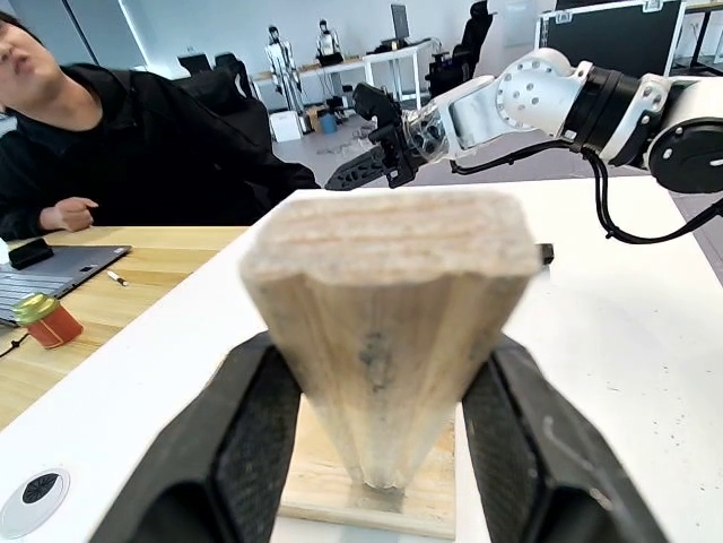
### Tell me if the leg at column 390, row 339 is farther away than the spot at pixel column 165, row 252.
nope

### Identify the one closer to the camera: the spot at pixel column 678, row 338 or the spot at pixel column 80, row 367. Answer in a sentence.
That would be the spot at pixel column 678, row 338.

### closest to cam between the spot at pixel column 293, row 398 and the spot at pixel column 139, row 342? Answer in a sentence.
The spot at pixel column 293, row 398 is in front.

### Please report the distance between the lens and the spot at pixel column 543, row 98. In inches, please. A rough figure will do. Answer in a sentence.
That's 11 in.

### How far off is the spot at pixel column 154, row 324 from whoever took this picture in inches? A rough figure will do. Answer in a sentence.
The camera is 18 in from the spot at pixel column 154, row 324.

